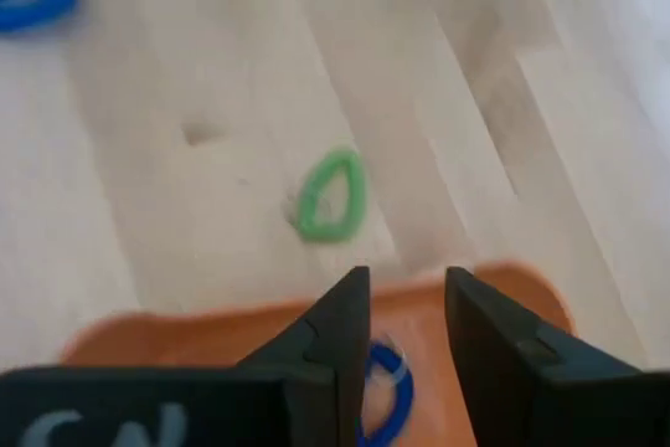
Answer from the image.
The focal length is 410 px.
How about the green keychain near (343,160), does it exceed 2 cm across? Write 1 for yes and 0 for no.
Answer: 1
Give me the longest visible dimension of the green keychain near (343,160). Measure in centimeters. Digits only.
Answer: 5.5
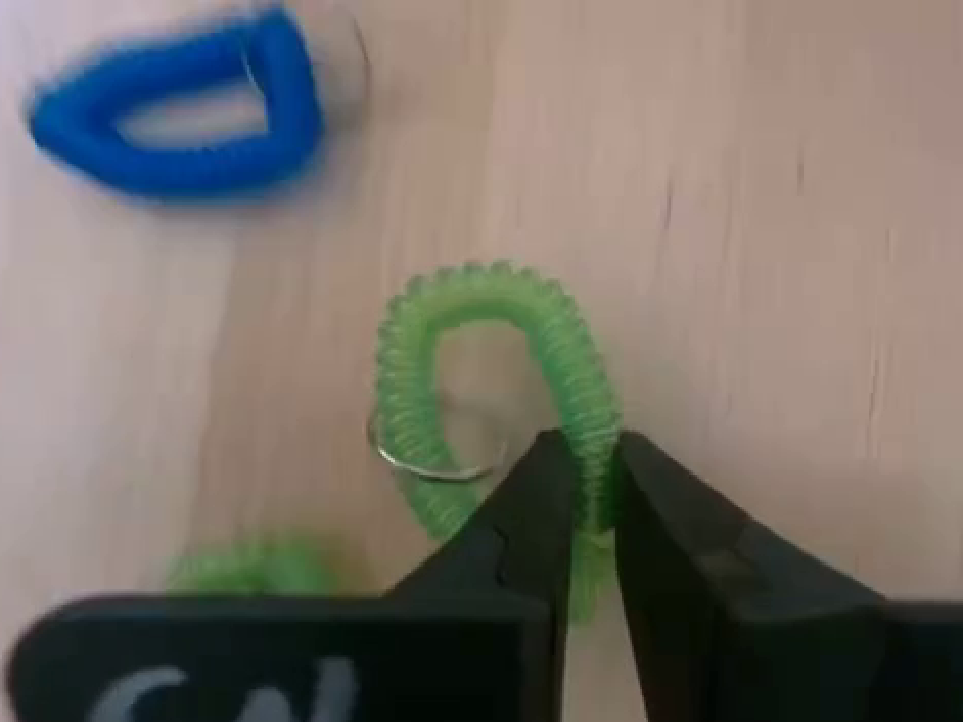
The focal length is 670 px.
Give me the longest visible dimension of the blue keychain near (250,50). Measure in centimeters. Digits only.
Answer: 5.2
